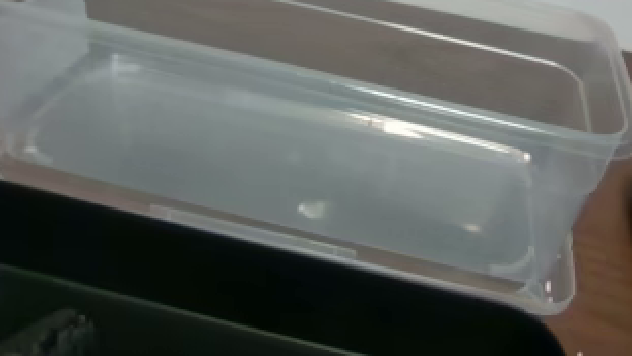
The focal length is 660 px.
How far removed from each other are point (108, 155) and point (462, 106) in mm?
184

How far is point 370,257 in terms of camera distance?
0.338 m

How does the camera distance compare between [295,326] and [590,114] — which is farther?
[590,114]

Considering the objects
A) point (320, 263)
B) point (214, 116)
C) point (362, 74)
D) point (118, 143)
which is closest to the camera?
point (320, 263)

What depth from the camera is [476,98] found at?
39.2 centimetres

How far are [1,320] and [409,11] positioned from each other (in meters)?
0.252

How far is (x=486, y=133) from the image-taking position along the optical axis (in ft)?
0.902

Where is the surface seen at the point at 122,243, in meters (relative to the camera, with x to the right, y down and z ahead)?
(-0.080, 0.027, 0.291)

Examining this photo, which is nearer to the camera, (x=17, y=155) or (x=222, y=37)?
(x=17, y=155)

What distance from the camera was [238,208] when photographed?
34.6 centimetres

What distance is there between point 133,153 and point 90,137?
2.4cm

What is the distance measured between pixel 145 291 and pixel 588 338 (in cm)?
20.7

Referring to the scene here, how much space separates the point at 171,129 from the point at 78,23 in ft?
0.211

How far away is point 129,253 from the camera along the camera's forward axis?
0.293 m

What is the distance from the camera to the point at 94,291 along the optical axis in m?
0.305

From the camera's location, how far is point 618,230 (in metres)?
0.380

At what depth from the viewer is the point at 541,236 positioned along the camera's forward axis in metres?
0.311

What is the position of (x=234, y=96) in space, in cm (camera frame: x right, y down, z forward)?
(-3.6, -3.7, 30.3)

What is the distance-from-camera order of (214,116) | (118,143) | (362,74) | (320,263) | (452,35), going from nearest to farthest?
1. (320,263)
2. (214,116)
3. (118,143)
4. (452,35)
5. (362,74)

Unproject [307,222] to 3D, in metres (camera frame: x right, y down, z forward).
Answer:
(-0.003, 0.022, 0.342)

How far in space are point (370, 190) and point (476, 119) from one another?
70 millimetres

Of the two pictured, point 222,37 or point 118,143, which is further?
point 222,37

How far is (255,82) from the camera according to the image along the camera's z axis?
288 mm
